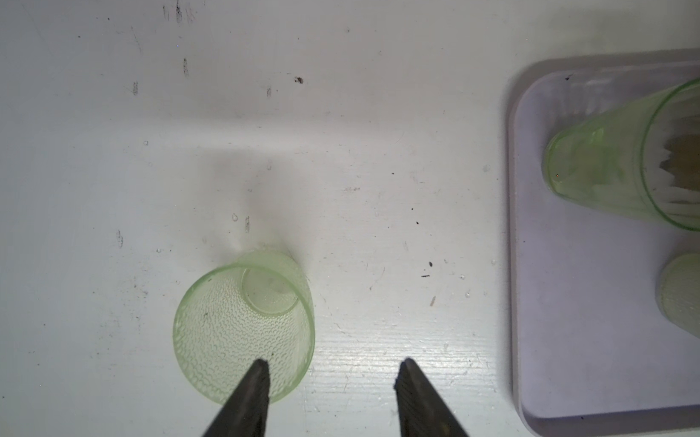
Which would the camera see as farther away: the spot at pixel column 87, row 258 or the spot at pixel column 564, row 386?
the spot at pixel column 564, row 386
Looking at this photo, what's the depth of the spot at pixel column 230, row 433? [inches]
2.5 inches
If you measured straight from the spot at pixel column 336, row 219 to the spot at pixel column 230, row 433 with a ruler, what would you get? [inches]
6.4 inches
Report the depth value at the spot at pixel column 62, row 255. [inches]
8.1 inches
